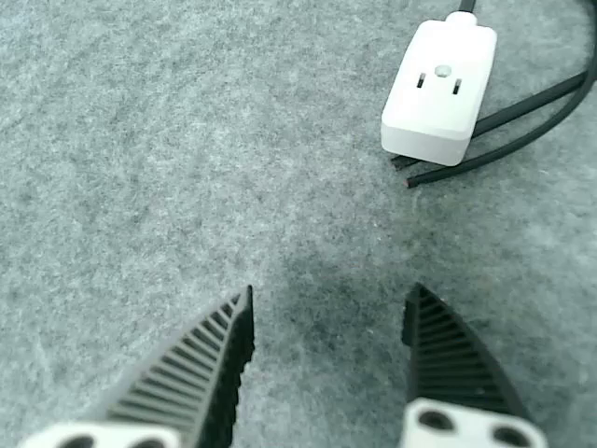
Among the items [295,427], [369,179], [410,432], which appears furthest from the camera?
[369,179]

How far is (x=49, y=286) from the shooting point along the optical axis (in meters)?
0.167

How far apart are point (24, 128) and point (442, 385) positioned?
0.201m

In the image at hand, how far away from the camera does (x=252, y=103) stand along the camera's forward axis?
177mm

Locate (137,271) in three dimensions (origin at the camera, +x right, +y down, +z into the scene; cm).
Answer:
(-6.2, 1.8, 16.3)

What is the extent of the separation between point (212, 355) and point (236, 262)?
65mm

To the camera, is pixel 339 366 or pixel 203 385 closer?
pixel 203 385

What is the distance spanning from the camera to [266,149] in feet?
0.556

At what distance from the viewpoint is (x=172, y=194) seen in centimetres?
17.0

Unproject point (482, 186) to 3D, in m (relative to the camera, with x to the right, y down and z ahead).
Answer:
(0.067, -0.014, 0.153)

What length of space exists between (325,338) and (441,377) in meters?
0.063

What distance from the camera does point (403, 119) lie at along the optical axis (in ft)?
0.457

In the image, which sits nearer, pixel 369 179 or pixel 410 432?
pixel 410 432

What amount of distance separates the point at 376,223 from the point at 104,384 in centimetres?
11.5

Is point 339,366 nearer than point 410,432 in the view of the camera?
No

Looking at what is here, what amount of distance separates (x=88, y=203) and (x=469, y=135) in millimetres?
149

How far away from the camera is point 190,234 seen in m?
0.164

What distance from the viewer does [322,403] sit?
14.0 centimetres

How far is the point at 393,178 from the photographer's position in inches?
6.24

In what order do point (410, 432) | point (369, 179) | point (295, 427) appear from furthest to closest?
point (369, 179) > point (295, 427) > point (410, 432)

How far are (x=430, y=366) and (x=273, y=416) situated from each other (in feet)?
0.234

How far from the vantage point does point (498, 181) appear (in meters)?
0.152

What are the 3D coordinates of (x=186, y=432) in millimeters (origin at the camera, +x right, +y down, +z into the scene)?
(-20, 37, 75)
